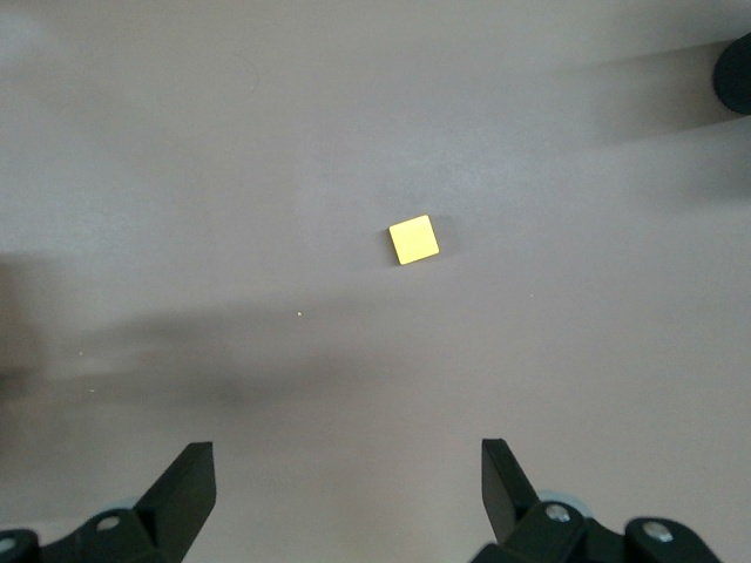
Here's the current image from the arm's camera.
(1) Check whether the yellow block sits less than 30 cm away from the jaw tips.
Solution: No
